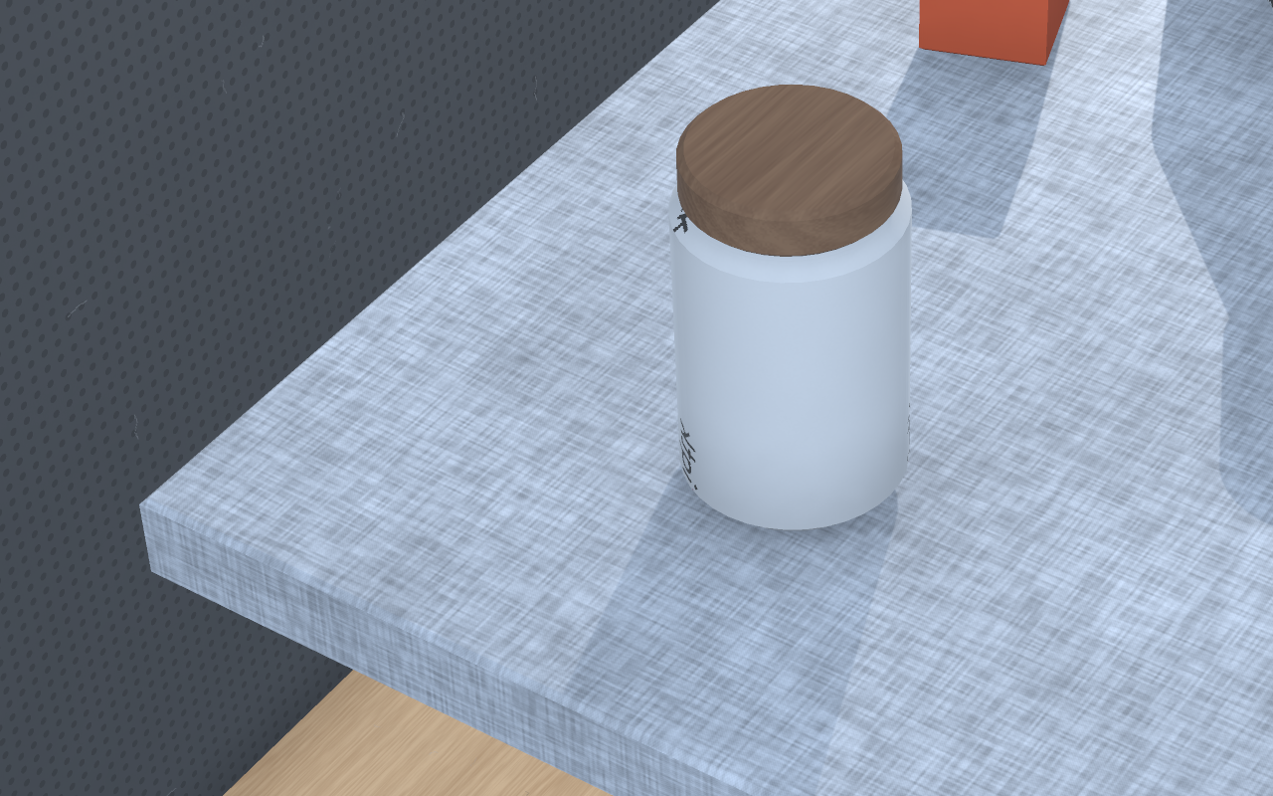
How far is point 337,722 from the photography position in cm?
182.5

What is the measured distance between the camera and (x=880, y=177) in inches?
35.92

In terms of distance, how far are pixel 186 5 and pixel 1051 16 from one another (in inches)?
20.47

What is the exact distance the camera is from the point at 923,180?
43.17 inches

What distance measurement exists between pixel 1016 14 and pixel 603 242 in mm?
159

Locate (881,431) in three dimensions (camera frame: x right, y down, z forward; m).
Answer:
(0.066, 0.009, 0.959)

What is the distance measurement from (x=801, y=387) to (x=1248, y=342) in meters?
0.165

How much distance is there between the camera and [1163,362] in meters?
1.026

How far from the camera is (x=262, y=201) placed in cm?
163.4

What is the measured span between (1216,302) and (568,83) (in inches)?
32.27

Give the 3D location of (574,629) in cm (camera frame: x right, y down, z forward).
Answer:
(-1.7, 6.2, 95.2)

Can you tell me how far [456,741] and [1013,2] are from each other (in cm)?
77.8

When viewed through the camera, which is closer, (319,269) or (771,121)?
(771,121)

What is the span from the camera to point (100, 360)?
5.161 feet

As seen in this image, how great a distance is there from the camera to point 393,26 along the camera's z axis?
167.4 cm

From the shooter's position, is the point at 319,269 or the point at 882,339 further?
the point at 319,269

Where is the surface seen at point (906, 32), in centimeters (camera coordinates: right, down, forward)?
(8.8, -12.0, 115.8)

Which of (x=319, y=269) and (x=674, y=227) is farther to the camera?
(x=319, y=269)

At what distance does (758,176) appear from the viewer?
0.915 meters

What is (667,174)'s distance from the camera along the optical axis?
1104 millimetres

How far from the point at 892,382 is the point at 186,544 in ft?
0.676
